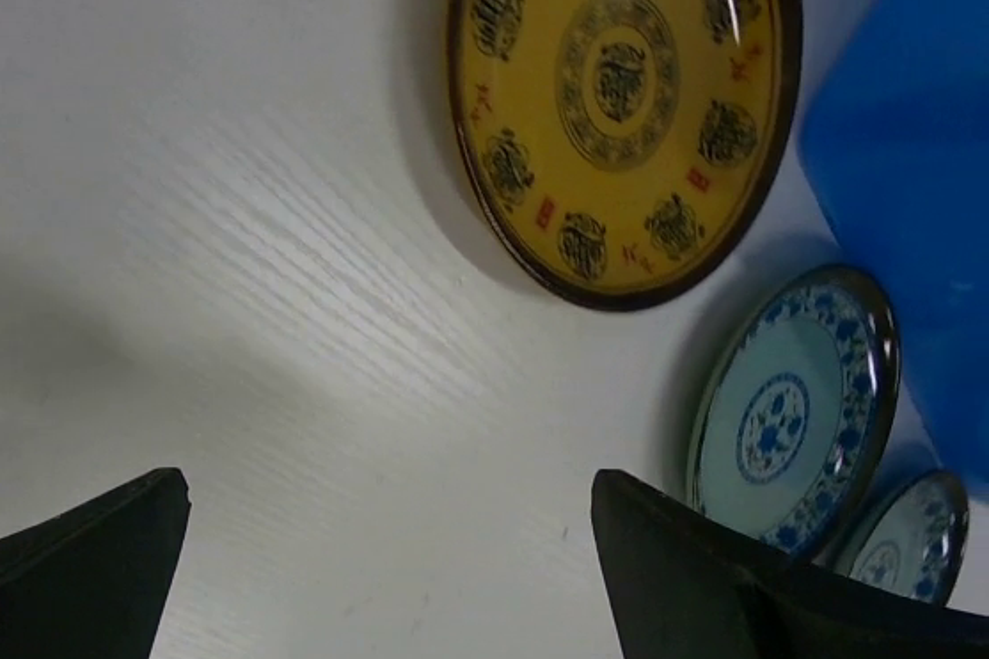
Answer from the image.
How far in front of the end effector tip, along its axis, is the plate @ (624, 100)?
roughly 0.139m
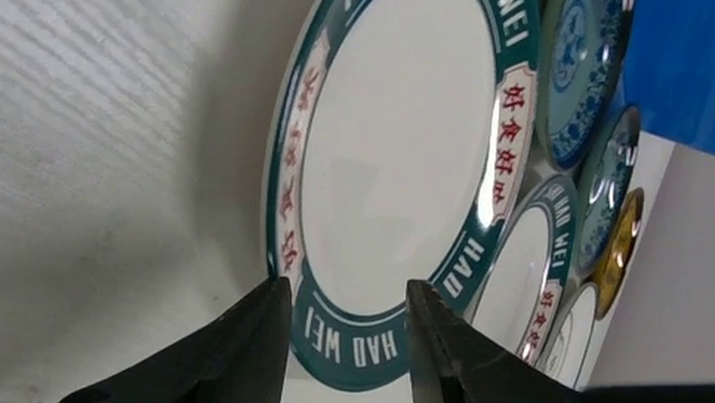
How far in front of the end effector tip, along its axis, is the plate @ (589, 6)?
roughly 0.240m
